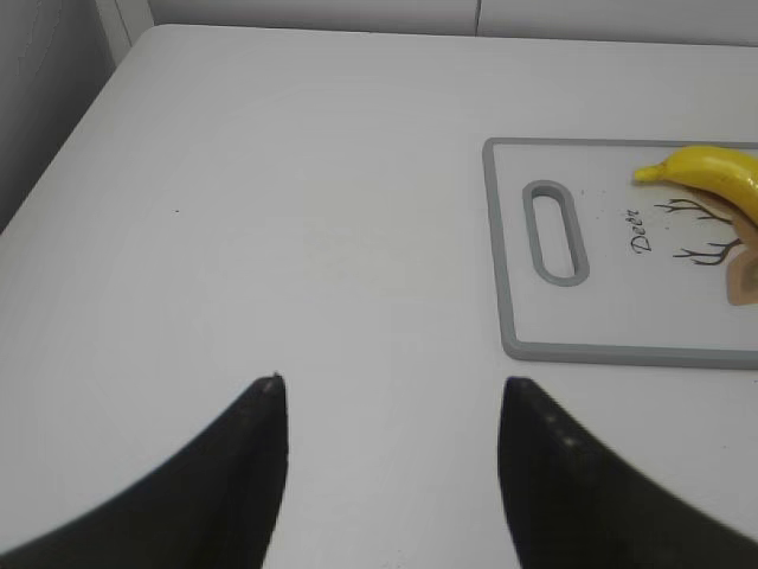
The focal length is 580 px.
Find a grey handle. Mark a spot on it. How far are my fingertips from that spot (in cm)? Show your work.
Where the fingertips would meet: pixel (392, 424), depth ≈ 12.0 cm
Grey handle: pixel (548, 189), depth ≈ 48.4 cm
Ahead = object depth - fingertip depth = 48.4 - 12.0 = 36.4 cm
Right of the fingertips ≈ 13.7 cm
Down from the fingertips ≈ -9.7 cm
Distance = √(ahead² + right² + down²) = √(36.4² + 13.7² + (-9.7)²) = 40.1 cm
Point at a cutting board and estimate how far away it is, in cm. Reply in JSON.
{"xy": [620, 272], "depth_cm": 42.7}
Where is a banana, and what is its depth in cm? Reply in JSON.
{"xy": [725, 172], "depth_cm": 45.5}
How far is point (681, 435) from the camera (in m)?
0.354
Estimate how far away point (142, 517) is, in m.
0.070
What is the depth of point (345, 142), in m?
0.534
